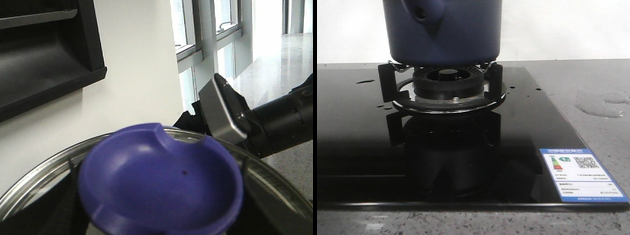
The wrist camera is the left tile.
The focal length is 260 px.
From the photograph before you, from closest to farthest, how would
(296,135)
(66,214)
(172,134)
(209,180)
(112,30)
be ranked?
(66,214) < (209,180) < (172,134) < (296,135) < (112,30)

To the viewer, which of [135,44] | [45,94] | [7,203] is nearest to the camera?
[7,203]

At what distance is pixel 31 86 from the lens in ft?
1.309

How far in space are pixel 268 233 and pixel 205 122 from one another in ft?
0.762

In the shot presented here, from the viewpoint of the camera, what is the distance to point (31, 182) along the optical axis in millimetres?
163

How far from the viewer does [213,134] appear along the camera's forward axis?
9.93 inches

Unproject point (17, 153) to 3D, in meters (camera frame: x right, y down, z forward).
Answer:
(-0.231, 0.060, 0.449)

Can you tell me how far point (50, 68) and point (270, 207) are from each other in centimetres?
42.4

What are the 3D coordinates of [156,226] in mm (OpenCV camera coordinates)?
(0, 39, 96)

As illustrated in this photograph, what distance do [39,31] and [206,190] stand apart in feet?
1.399

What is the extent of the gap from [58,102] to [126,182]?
1.404 feet

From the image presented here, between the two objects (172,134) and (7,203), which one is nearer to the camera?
(7,203)

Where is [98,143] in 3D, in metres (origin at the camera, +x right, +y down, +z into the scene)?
(-0.025, 0.011, 0.117)

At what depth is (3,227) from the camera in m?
0.066

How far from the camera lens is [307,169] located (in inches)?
25.63

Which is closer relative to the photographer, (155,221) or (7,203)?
(155,221)

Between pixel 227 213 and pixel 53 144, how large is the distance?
0.469 meters

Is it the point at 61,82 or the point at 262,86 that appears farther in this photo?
the point at 262,86

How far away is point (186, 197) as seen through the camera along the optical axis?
0.346 ft

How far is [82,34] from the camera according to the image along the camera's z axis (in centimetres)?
44.5

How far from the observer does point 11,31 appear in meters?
0.399

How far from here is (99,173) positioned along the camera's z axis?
10.8 cm

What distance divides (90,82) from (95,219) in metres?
0.413
